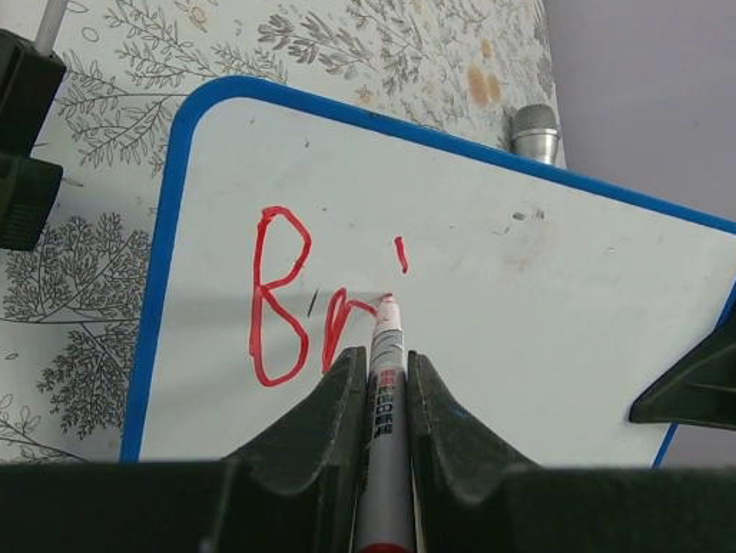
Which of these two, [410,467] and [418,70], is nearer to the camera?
[410,467]

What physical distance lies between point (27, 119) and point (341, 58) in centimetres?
22.3

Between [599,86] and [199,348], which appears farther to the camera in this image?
[599,86]

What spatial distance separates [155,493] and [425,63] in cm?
46.4

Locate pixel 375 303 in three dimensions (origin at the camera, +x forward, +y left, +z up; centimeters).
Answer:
(20.6, -0.3, -1.0)

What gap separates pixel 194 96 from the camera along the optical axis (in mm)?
157

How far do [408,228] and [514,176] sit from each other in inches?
1.87

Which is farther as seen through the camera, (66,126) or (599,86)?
(599,86)

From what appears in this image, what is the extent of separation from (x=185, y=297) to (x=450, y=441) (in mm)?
115

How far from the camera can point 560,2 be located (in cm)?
76.3

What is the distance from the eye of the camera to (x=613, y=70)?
2.391 feet

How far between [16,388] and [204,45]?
0.584 ft

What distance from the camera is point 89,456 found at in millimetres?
213

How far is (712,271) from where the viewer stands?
28.4cm

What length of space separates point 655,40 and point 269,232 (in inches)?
27.87

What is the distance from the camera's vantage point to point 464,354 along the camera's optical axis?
233mm

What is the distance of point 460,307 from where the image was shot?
223 millimetres

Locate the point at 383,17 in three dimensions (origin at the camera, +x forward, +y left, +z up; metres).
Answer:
(0.412, -0.011, 0.187)

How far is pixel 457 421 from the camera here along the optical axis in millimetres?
93

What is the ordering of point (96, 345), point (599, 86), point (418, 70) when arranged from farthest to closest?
point (599, 86) → point (418, 70) → point (96, 345)

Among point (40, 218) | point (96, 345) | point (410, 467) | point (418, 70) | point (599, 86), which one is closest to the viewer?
point (410, 467)

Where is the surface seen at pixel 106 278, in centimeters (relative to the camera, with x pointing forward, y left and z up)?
(22.7, 10.4, -0.1)

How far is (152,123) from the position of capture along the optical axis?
25.2 cm
